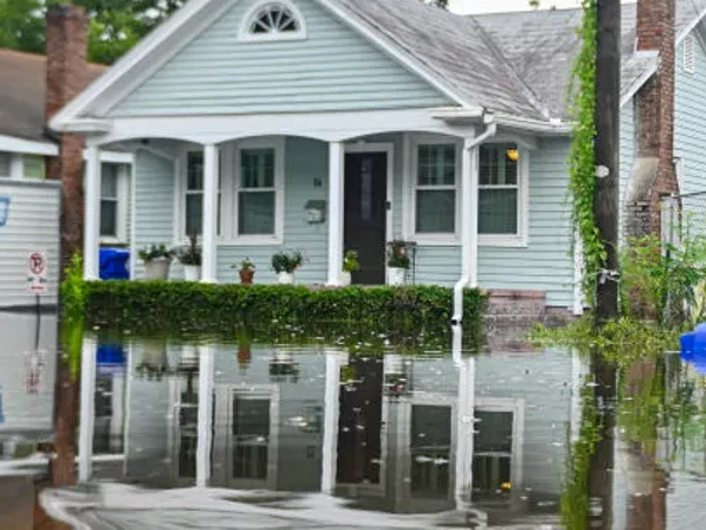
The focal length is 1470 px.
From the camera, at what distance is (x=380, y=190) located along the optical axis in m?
25.8

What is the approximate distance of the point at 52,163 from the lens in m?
33.2

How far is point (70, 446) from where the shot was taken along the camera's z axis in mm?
9397

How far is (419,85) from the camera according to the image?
77.7 feet

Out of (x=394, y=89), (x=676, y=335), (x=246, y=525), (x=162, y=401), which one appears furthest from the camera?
(x=394, y=89)

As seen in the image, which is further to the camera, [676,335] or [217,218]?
[217,218]

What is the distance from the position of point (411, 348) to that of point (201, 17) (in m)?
9.92

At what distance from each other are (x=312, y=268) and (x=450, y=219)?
2654mm

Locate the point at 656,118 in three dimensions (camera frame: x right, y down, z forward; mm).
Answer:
(5152, -2488, 24650)

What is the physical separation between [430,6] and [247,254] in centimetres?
592

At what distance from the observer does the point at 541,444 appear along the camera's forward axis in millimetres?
9493

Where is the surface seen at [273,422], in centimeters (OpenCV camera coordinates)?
(-56, 112, 1063)

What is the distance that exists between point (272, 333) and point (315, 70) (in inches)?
222

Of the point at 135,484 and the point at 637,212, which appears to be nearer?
the point at 135,484

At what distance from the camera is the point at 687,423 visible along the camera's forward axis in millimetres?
10418

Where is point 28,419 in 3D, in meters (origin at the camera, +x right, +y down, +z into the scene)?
(-2.28, 1.09, 10.69)

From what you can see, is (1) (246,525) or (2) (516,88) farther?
(2) (516,88)

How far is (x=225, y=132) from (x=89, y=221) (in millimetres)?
3187

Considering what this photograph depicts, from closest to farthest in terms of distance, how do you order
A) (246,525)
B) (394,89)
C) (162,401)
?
(246,525)
(162,401)
(394,89)

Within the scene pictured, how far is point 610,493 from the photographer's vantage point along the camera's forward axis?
7.68 meters

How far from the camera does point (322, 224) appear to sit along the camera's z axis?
2585 centimetres

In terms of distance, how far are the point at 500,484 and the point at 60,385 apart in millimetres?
6190

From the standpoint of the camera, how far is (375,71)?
24.1 metres
